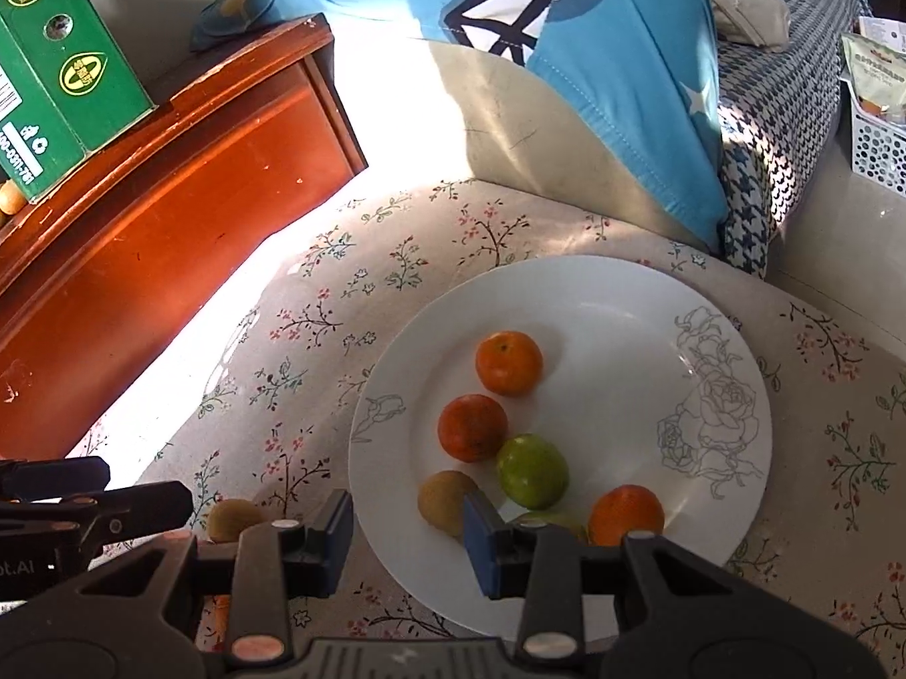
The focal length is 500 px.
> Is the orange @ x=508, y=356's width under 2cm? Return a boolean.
False
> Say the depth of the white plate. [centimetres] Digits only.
21.6
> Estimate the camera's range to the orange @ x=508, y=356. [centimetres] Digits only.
23.0
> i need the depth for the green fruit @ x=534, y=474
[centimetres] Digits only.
19.1
